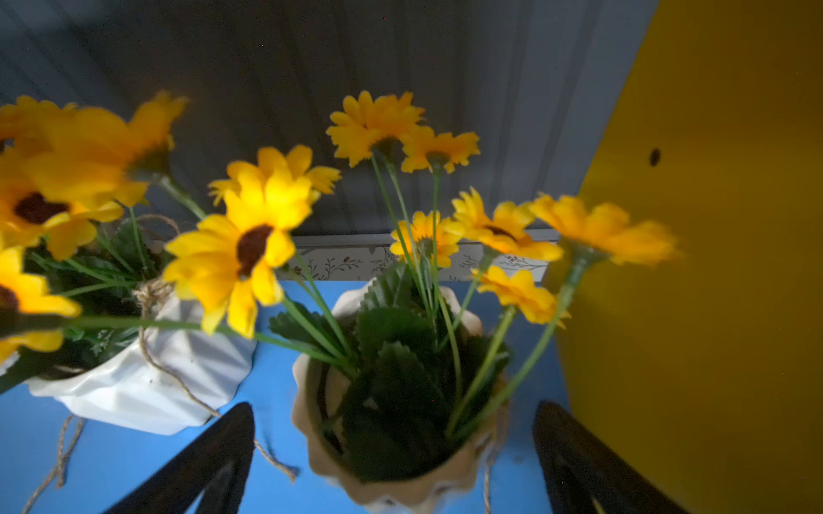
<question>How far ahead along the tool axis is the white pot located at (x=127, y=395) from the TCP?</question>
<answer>About 4.0 cm.</answer>
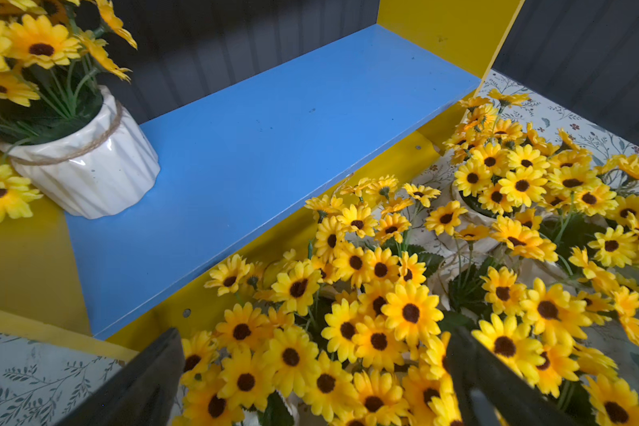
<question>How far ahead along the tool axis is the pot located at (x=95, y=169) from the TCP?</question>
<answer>About 13.5 cm.</answer>
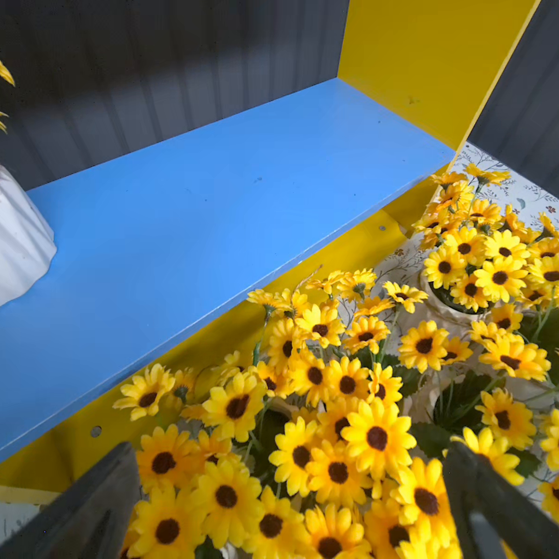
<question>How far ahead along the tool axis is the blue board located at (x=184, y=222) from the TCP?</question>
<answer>About 20.5 cm.</answer>
